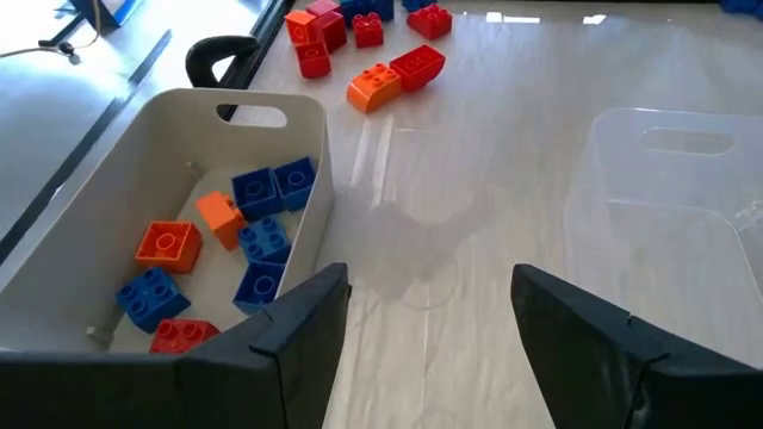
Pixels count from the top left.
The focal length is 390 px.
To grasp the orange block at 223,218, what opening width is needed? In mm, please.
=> 24 millimetres.
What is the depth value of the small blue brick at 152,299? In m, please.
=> 0.254 metres.
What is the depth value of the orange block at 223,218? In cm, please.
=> 28.0 centimetres.
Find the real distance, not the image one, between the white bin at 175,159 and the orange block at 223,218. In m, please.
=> 0.077 metres.
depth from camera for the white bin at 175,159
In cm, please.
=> 31.0 centimetres.
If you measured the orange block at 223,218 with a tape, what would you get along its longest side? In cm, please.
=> 3.8 centimetres.
